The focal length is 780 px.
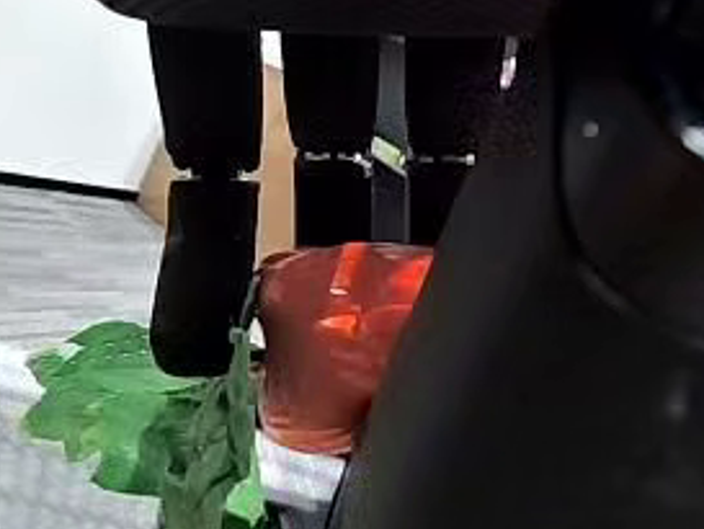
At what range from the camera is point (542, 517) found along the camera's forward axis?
7.2cm

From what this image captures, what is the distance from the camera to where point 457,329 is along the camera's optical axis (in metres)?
0.073

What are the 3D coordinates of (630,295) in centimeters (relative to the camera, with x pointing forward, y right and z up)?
(6.0, 2.2, -0.3)

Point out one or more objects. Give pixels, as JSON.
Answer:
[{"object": "orange carrot", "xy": [344, 331]}]

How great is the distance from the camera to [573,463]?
0.069 metres

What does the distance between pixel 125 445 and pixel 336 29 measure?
0.331 feet

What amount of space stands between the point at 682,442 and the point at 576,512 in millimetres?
12

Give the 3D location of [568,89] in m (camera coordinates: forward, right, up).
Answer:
(0.060, 0.017, 0.014)

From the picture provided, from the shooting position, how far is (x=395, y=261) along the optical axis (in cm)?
13.2

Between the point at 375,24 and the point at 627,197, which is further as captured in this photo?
the point at 375,24

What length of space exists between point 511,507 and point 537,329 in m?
0.019

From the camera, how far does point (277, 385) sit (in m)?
0.132

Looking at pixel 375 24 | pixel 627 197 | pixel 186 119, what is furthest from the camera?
pixel 186 119

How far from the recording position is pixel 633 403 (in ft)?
0.209

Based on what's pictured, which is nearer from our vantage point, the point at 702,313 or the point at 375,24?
the point at 702,313

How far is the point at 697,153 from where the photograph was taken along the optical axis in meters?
0.053

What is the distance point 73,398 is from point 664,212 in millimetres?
136

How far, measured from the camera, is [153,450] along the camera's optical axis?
0.151 metres
